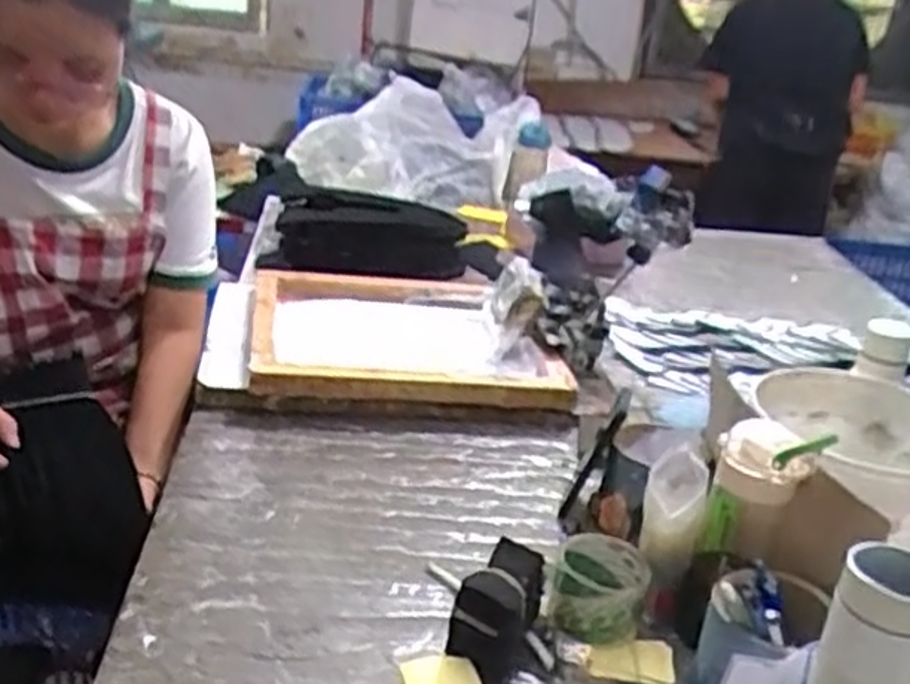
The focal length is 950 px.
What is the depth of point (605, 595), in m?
0.83
